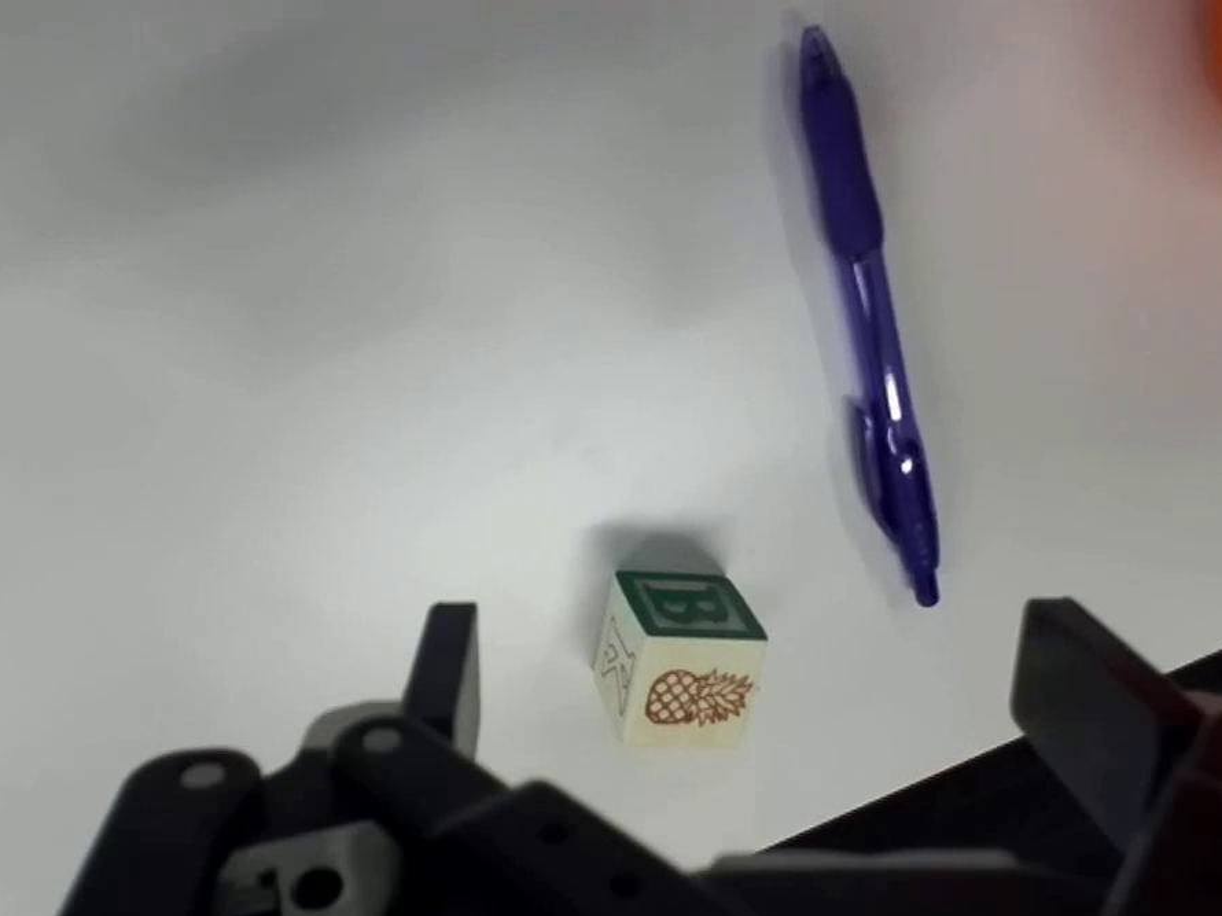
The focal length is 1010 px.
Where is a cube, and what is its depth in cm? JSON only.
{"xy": [683, 636], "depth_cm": 22.0}
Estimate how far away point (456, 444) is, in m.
0.22
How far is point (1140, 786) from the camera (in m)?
0.13
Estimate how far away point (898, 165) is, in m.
0.21
